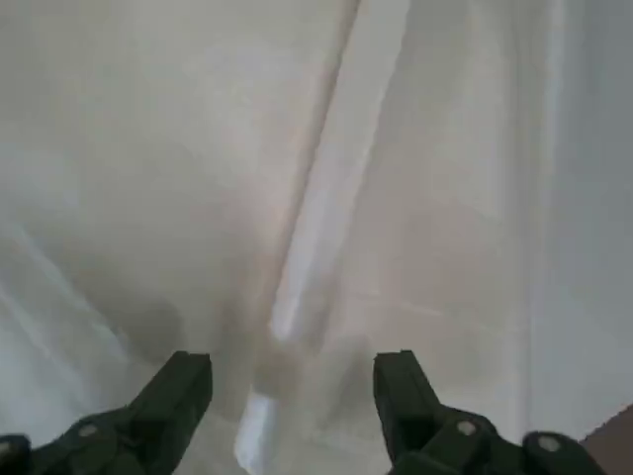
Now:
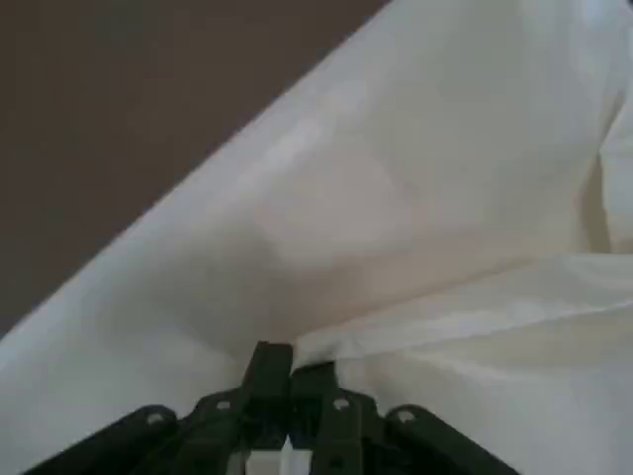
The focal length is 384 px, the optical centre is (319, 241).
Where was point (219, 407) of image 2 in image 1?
on the gripper
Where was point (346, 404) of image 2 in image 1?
on the gripper
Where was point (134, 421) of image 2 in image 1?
on the gripper
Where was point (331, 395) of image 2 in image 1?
on the gripper
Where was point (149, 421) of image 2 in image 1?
on the gripper
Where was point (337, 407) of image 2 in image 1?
on the gripper
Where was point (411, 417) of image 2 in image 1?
on the gripper
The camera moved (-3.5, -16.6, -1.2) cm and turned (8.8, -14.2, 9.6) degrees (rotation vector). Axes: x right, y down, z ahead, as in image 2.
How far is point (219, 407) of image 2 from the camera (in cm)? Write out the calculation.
Match in image 1: it moves with the camera, so can't triangulate
Depth ≈ 10.1 cm
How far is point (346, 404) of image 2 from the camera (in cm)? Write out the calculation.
Match in image 1: it moves with the camera, so can't triangulate
Depth ≈ 10.2 cm
